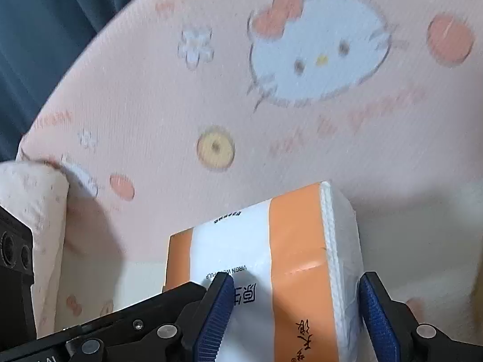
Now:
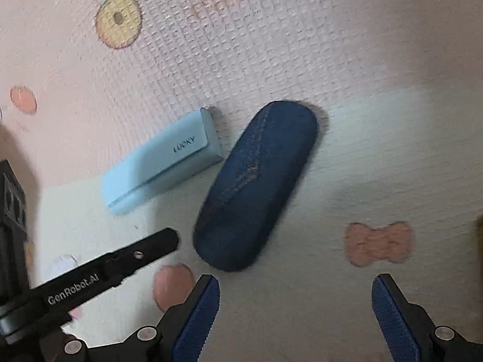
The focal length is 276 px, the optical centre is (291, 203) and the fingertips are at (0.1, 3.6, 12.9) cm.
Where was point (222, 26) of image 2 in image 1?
[291, 164]
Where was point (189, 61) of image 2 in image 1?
[268, 187]
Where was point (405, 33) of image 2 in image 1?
[417, 159]
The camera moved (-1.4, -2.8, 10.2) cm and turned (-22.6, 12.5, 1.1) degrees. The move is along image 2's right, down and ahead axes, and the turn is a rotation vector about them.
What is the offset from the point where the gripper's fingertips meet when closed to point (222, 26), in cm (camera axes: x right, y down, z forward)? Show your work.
Same point in image 1: (291, 164)
Lens distortion: too large to triangulate
Estimated depth ≈ 20.0 cm
Right of the camera ≈ -6.1 cm
Down from the camera ≈ -15.5 cm
From the fingertips = (right, down, depth) - fingertips = (-6.1, -15.5, 20.0) - (0.1, 3.6, 12.9) = (-6.2, -19.1, 7.1) cm
If I closed now, would that point be between the fingertips? no
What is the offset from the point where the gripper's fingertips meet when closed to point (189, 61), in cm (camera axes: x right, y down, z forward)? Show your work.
Same point in image 1: (268, 187)
Lens distortion: too large to triangulate
Estimated depth ≈ 22.4 cm
Right of the camera ≈ -9.7 cm
Down from the camera ≈ -13.4 cm
From the fingertips = (right, down, depth) - fingertips = (-9.7, -13.4, 22.4) - (0.1, 3.6, 12.9) = (-9.8, -17.0, 9.5) cm
If I closed now, would that point be between the fingertips? no
